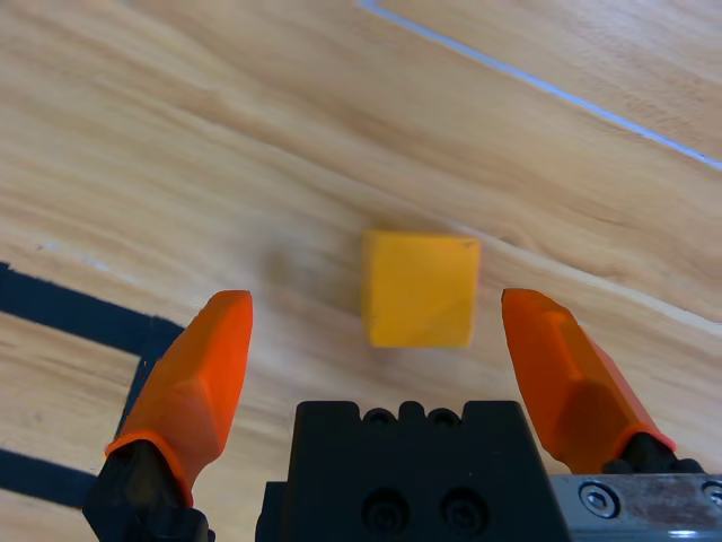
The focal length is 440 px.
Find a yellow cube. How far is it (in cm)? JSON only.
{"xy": [422, 276], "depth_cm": 15.8}
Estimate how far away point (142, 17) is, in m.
0.174
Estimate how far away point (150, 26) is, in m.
0.174
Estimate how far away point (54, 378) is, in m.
0.196
